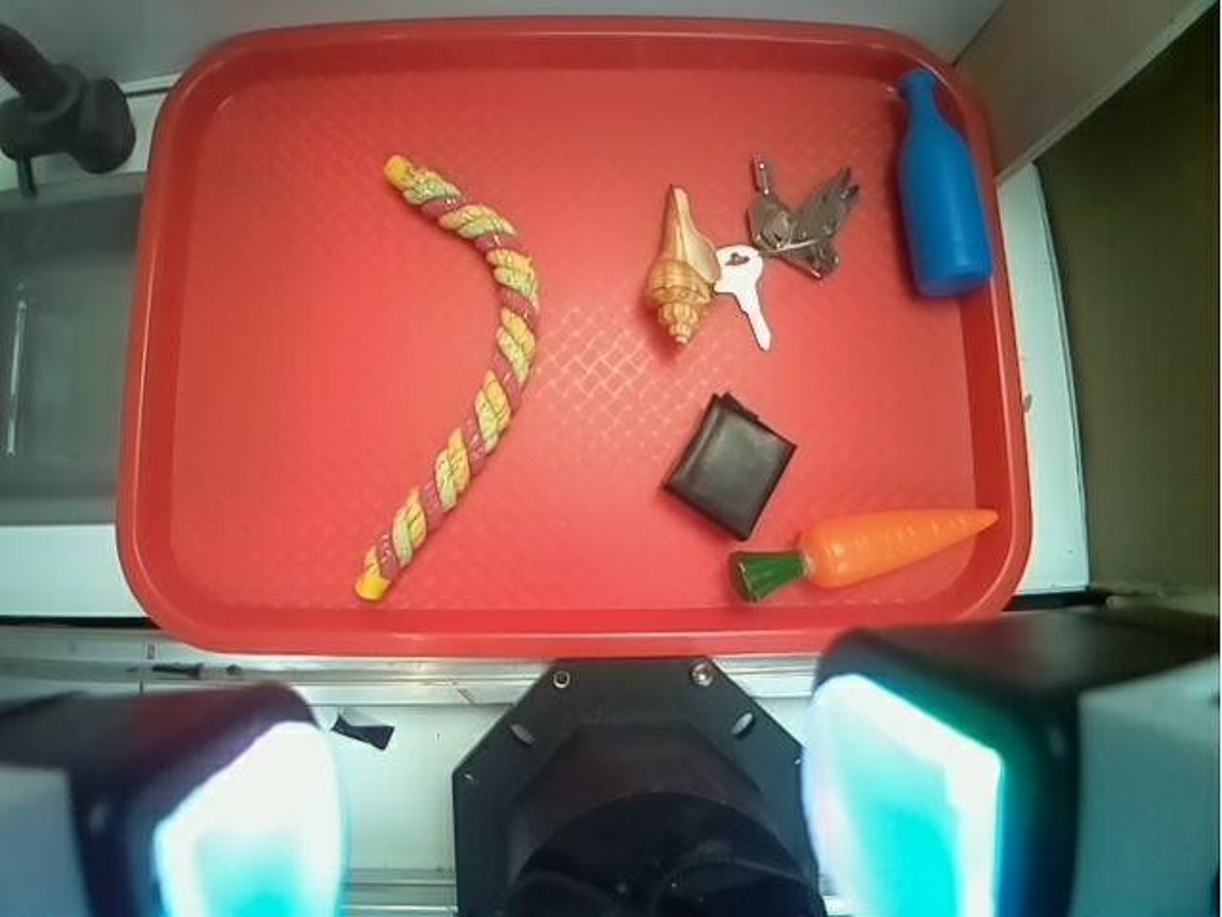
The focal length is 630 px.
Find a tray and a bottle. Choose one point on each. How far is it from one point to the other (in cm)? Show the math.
Tray: at (268, 191), depth ≈ 29.8 cm
Bottle: at (942, 182), depth ≈ 28.2 cm
Difference across the image ≈ 32.1 cm
Depth difference = 29.8 - 28.2 = 1.6 cm
Total distance = √(difference across the image² + depth difference²) = √(32.1² + 1.6²) = 32.1 cm
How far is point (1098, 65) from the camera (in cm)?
22.7
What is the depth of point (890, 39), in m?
0.30
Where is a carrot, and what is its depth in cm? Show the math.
Position in the image: (869, 547)
Edge pixels: (856, 516), (872, 577)
Apparent size = √((872 - 856)² + (577 - 516)²) = 63 px
Physical size ≈ 2.6 cm
Distance = focal length · physical size / apparent size = 630 · 2.6 / 63 = 26.0 cm
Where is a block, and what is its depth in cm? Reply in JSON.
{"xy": [730, 465], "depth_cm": 26.7}
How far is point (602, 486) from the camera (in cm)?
28.6
